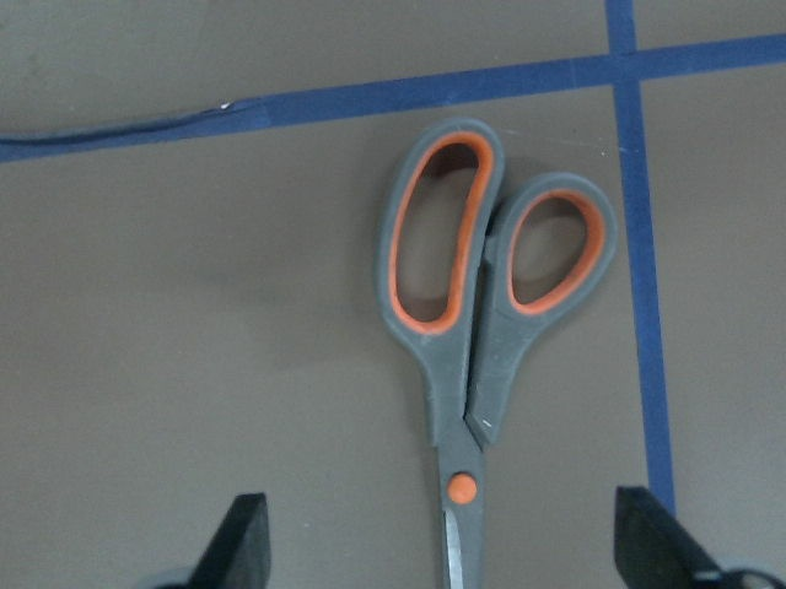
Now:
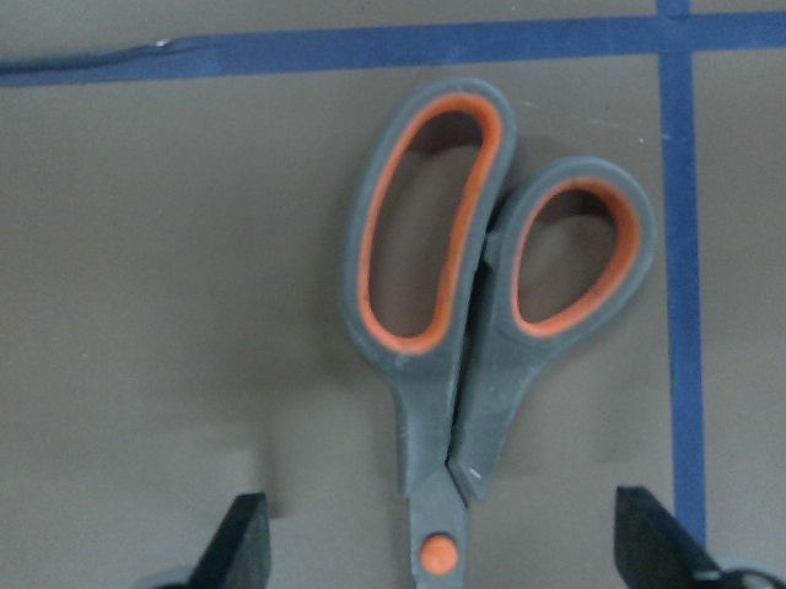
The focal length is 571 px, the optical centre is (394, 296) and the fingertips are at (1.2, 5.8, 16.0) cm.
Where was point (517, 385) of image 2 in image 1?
[515, 353]
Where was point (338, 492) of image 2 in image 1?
[379, 445]
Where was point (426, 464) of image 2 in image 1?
[448, 419]
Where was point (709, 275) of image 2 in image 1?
[662, 257]
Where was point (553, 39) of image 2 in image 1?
[529, 79]
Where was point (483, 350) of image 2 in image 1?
[487, 328]
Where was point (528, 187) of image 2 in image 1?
[516, 199]
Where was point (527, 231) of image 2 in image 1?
[517, 233]
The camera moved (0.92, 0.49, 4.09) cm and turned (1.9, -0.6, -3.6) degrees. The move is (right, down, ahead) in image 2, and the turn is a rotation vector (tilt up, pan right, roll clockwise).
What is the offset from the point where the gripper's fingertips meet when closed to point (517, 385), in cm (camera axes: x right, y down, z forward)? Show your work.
In image 1: (515, 353)
Lens distortion: small
Without the rotation = (515, 353) rotated by (-1.9, 0.6, 3.6) degrees = (517, 380)
Shift in y = 380 - 385 = -5 px, too small to triangulate
Depth ≈ 14.6 cm
Right of the camera = (x - centre x) · depth / focal length = (517 - 394) · 14.6 / 571 = 3.1 cm
Down from the camera = (y - centre y) · depth / focal length = (385 - 296) · 14.6 / 571 = 2.3 cm
Offset = (right, down, depth) - fingertips = (3.1, 2.3, 14.6) - (1.2, 5.8, 16.0) = (1.9, -3.5, -1.4) cm
Would closing now pinch that exact spot? no
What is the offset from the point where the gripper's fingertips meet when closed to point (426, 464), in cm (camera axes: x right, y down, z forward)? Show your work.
In image 1: (448, 419)
Lens distortion: small
Without the rotation = (448, 419) rotated by (-1.9, 0.6, 3.6) degrees = (446, 442)
Shift in y = 442 - 464 = -22 px
Pixels from centre = 442 - 296 = 146 px
Depth = (focal length · move down - pixels from centre · move ahead) / shift = (571 · 0.49 - 146 · 4.09) / (-22) = (279.79 - 597.14) / (-22) = -317.35 / (-22) = 14.4 cm
Right of the camera = (x - centre x) · depth / focal length = (426 - 394) · 14.4 / 571 = 0.8 cm
Down from the camera = (y - centre y) · depth / focal length = (464 - 296) · 14.4 / 571 = 4.2 cm
Offset = (right, down, depth) - fingertips = (0.8, 4.2, 14.4) - (1.2, 5.8, 16.0) = (-0.4, -1.6, -1.6) cm
Would closing now pinch that exact spot? maybe
